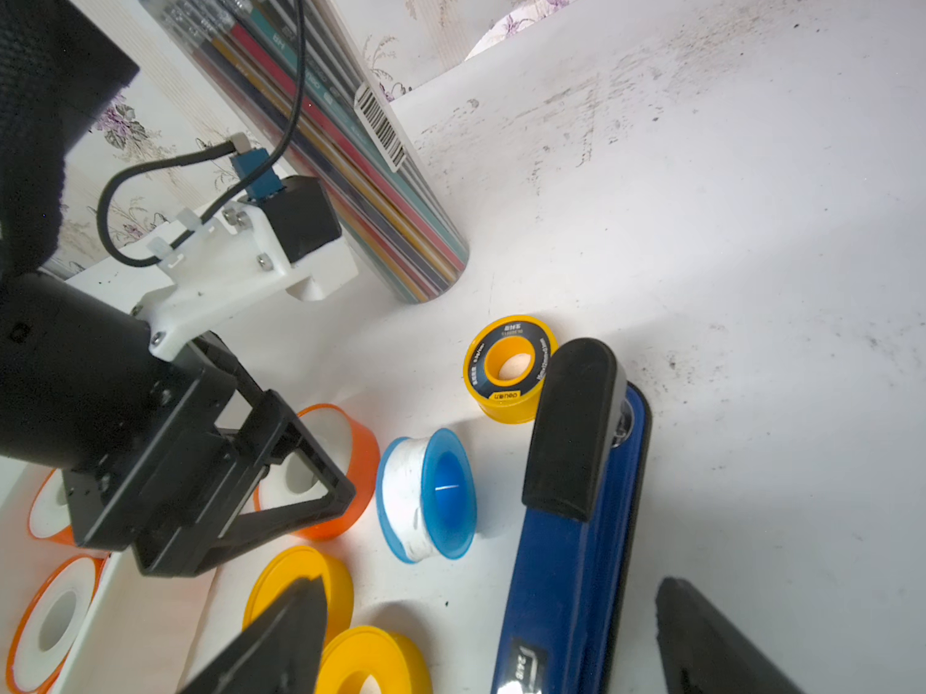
Prompt: Given the gripper's current pointing direction, how far ahead of the fingertips is the blue-white roll at (425, 494)?
[A] 23.9 centimeters
[B] 6.7 centimeters
[C] 12.6 centimeters
Response: B

Prompt: What lateral correction lines the TCP up with the orange-rimmed tape roll at (347, 440)?
[A] left: 7.6 centimeters
[B] right: 7.6 centimeters
Response: A

Prompt: Along the approach direction, how far must the gripper still advance to reach the orange-rimmed tape roll at (347, 440)?
[A] 32.6 centimeters
[B] 12.8 centimeters
[C] 8.0 centimeters
[D] 20.4 centimeters
Response: B

Prompt: Sideways move to line up with the blue-white roll at (425, 494), please.
[A] left: 2.4 centimeters
[B] right: 2.4 centimeters
Response: A

